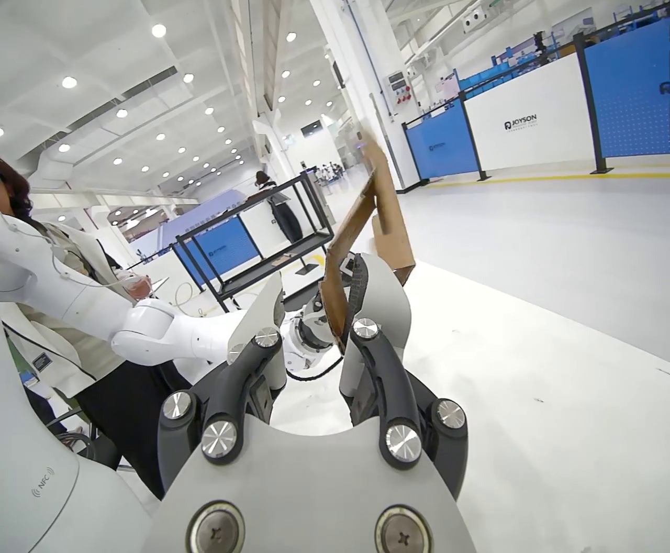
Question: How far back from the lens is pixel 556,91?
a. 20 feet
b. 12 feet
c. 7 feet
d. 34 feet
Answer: c. 7 feet

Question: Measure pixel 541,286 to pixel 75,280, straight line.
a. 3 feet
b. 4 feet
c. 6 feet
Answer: c. 6 feet

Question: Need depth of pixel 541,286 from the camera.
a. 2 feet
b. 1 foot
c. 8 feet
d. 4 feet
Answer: d. 4 feet

